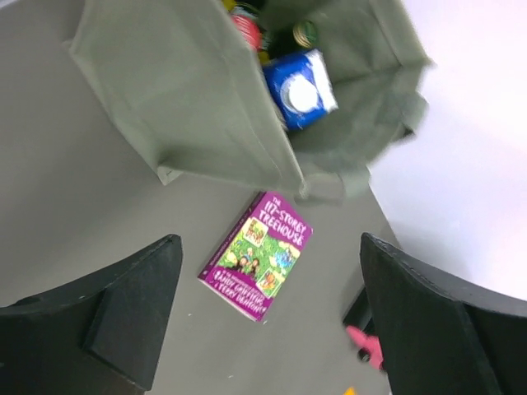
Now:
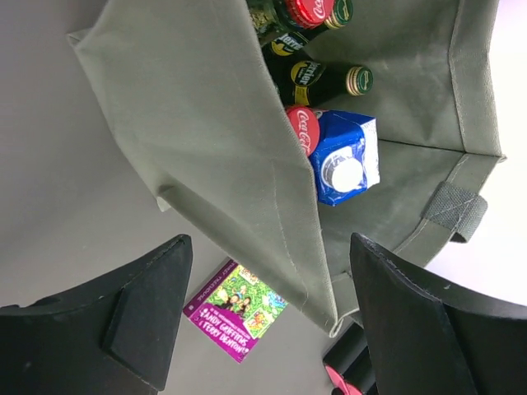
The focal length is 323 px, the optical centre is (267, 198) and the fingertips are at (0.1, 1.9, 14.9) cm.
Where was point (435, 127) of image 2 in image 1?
[373, 54]
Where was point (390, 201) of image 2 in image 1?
[351, 123]
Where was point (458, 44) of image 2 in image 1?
out of view
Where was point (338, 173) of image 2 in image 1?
[294, 91]
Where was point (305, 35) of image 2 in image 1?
[254, 5]
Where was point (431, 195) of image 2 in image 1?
[380, 105]
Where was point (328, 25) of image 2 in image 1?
out of view
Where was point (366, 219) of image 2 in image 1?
[333, 140]
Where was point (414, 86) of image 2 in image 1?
[349, 25]
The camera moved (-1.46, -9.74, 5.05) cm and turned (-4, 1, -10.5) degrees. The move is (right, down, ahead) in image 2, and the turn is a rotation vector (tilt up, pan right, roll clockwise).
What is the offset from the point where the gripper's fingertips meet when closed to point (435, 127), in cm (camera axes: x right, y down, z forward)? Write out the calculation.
In image 1: (373, 54)
Lens distortion: small
Without the rotation = (373, 54) rotated by (4, -1, 10.5) degrees = (397, 49)
Disparity in y = 49 - 127 = -78 px
Pixels from centre = 49 - 198 = -149 px
Depth = (focal length · move down - pixels from centre · move ahead) / disparity = (323 · (-9.74) - (-149) · 5.05) / (-78) = (-3146.02 - (-752.45)) / (-78) = -2393.57 / (-78) = 30.7 cm
Right of the camera ≈ 16.1 cm
Down from the camera ≈ -6.9 cm
Offset = (right, down, depth) - fingertips = (16.1, -6.9, 30.7) - (0.1, 1.9, 14.9) = (16.0, -8.8, 15.8) cm
Between the fingers? no
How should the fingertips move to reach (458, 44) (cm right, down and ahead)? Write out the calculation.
In image 1: out of view, so can't triangulate
Depth by eye ≈ 24.6 cm
Right of the camera ≈ 14.7 cm
Down from the camera ≈ -11.9 cm
Offset = (right, down, depth) - fingertips = (14.7, -11.9, 24.6) - (0.1, 1.9, 14.9) = (14.6, -13.8, 9.7) cm
Between the fingers? no
